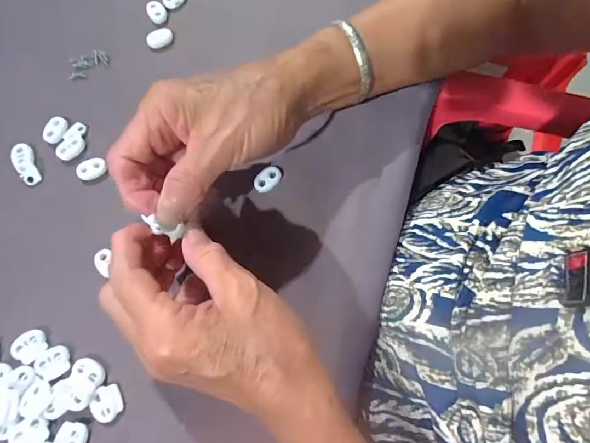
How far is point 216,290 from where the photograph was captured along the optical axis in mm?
205

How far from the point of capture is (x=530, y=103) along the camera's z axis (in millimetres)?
347

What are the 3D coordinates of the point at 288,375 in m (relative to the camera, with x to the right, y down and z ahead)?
(-0.003, 0.075, 0.187)

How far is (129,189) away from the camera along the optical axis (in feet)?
0.721

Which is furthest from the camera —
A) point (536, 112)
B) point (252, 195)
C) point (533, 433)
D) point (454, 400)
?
point (536, 112)

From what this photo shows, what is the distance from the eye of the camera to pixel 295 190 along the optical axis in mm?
301

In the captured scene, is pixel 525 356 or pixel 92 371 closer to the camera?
pixel 525 356

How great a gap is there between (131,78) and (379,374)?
0.555 metres

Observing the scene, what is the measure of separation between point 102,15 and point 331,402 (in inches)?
22.36

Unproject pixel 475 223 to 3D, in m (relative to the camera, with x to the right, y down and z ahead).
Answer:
(0.123, 0.001, 0.264)

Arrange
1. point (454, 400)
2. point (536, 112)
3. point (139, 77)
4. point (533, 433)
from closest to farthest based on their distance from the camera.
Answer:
point (533, 433), point (454, 400), point (536, 112), point (139, 77)

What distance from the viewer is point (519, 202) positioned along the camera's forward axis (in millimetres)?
250

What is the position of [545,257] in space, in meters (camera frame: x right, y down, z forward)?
(0.135, 0.019, 0.208)

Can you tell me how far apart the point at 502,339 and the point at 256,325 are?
0.460 feet

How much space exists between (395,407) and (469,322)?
0.091 metres

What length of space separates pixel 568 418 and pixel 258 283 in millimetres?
152

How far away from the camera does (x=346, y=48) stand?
0.252 metres

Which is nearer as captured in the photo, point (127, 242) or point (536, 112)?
point (127, 242)

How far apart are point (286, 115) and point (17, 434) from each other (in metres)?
0.260

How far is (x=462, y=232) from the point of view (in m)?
0.274

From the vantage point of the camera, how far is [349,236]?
0.972 feet

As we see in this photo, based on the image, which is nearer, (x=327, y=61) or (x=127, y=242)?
(x=127, y=242)

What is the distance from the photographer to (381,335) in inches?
11.29
